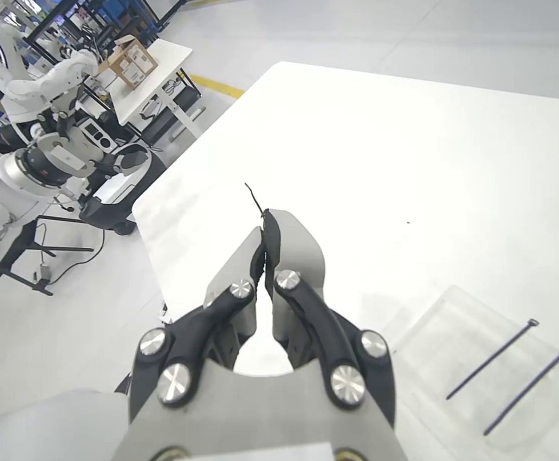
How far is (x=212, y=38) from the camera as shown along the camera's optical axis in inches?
108.37

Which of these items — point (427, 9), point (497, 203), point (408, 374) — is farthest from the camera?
point (427, 9)

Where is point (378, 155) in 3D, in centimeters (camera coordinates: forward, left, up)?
(35.6, -15.3, 11.7)

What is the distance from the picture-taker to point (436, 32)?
4.223 feet

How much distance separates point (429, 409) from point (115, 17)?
18.430 feet

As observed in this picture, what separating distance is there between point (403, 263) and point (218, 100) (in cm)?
226.9

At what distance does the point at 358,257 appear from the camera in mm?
301

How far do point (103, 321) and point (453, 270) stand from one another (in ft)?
6.666

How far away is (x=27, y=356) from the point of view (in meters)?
1.763

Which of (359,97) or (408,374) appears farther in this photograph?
(359,97)

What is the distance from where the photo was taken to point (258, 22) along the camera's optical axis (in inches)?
92.34

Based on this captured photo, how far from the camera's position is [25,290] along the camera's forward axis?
225.1 centimetres

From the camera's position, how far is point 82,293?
1.801 m

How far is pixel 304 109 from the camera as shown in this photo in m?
0.479

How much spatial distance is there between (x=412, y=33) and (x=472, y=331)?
1797 mm

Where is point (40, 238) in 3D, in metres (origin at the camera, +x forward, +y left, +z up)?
(2.618, 2.986, -0.096)

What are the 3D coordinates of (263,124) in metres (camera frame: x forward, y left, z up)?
(0.515, 0.034, 0.243)

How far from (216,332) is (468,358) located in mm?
258

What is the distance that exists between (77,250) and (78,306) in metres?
0.579

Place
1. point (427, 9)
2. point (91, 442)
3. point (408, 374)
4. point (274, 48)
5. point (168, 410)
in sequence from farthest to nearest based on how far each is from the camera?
1. point (274, 48)
2. point (427, 9)
3. point (91, 442)
4. point (408, 374)
5. point (168, 410)

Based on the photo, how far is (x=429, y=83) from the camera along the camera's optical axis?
376 mm

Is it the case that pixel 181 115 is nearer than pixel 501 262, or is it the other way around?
pixel 501 262

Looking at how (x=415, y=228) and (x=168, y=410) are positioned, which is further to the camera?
(x=415, y=228)
